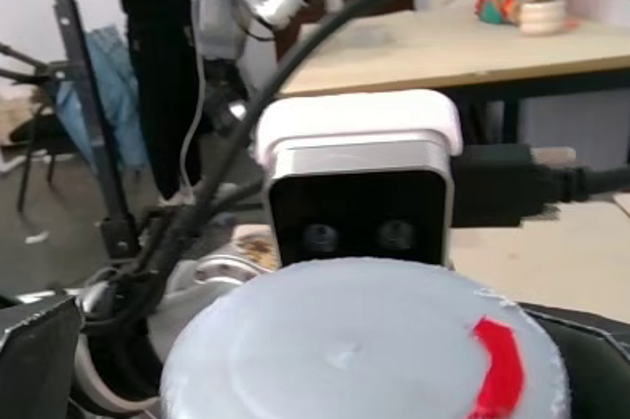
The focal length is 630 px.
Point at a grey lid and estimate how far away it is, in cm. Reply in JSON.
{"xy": [319, 389], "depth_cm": 7.2}
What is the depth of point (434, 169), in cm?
13.3
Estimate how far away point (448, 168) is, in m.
0.137
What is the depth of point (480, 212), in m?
0.154
